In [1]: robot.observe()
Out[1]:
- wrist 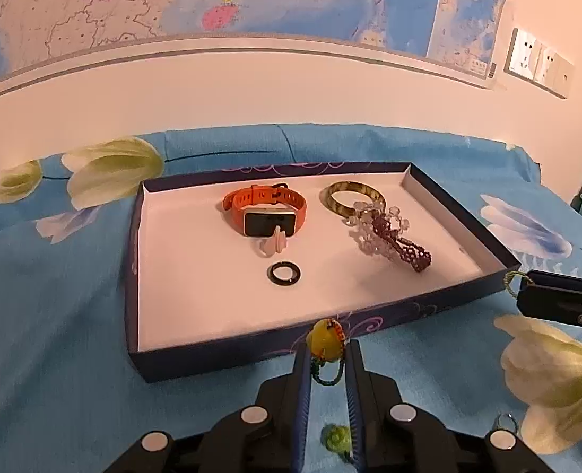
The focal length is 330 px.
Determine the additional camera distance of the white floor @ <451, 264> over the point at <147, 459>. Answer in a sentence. With the point at <147, 459> set to zero depth, the white floor @ <451, 264> sits at 21.1 cm.
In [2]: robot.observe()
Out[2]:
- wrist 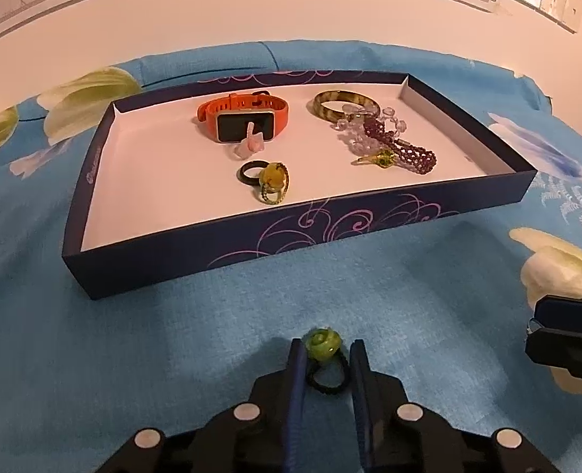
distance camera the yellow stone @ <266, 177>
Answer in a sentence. The estimated depth of the yellow stone @ <266, 177> from the camera is 18.8 cm.
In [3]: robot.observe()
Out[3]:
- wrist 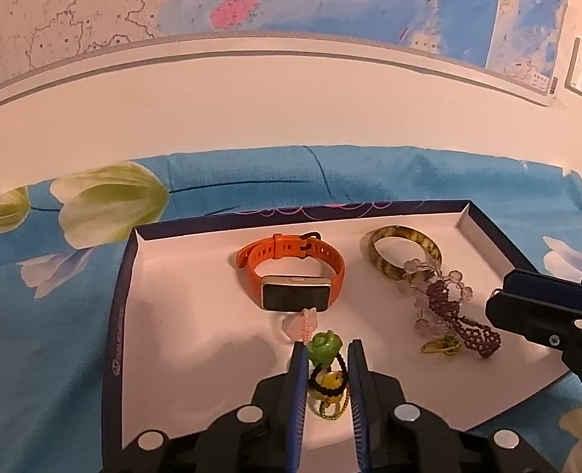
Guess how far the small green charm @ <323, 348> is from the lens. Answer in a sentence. Looking through the camera, the small green charm @ <323, 348> is about 12.2 cm away.
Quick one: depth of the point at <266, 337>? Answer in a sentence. The photo places the point at <266, 337> at a depth of 18.9 cm.
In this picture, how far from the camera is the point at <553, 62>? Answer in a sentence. Seen from the camera, the point at <553, 62> lies at a depth of 29.2 cm.
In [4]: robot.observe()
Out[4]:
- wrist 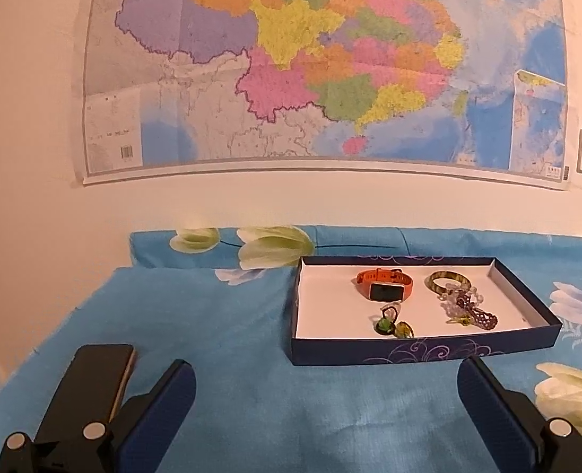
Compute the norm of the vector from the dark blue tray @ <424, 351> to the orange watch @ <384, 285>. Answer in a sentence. Going straight from the dark blue tray @ <424, 351> to the orange watch @ <384, 285> covers 11.5 cm.
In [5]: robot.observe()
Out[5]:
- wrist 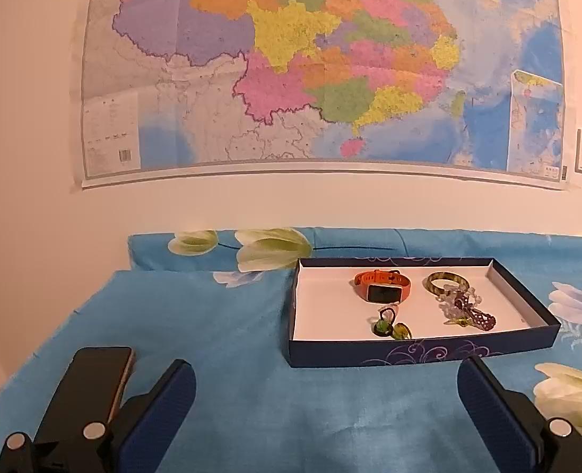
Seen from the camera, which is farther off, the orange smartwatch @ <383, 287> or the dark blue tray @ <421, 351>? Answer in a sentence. When the orange smartwatch @ <383, 287> and the dark blue tray @ <421, 351> are compared by camera distance, the farther is the orange smartwatch.
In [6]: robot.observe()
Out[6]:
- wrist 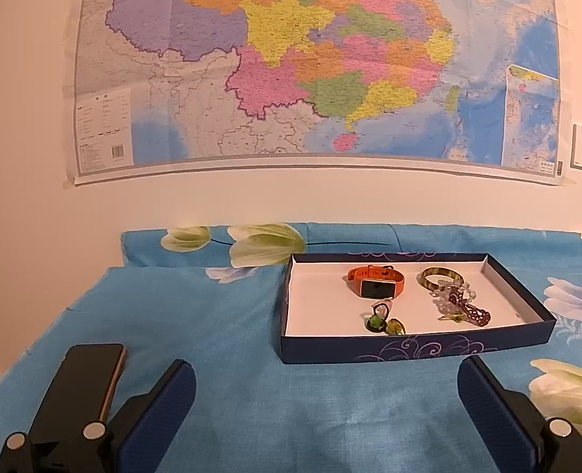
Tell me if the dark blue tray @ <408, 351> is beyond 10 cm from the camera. Yes
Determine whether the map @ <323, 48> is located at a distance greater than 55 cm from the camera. No
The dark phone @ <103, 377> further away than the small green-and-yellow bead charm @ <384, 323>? No
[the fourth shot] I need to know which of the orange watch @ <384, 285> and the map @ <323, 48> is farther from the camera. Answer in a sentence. Between the map @ <323, 48> and the orange watch @ <384, 285>, the one that lies farther from the camera is the map.
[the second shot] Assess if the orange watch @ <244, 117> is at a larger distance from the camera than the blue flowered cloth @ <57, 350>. Yes
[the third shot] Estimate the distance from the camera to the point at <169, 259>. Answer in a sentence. The depth at the point at <169, 259> is 23.6 cm.
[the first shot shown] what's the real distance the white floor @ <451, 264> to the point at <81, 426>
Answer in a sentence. The point at <81, 426> lies at a distance from the white floor @ <451, 264> of about 30.9 cm.
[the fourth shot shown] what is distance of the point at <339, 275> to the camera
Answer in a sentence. The distance between the camera and the point at <339, 275> comes out to 44.6 cm.
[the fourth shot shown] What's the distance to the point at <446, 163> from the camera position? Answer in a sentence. Looking through the camera, the point at <446, 163> is about 48.4 cm away.
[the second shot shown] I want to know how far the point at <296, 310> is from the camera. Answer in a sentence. The distance from the camera to the point at <296, 310> is 14.1 cm.
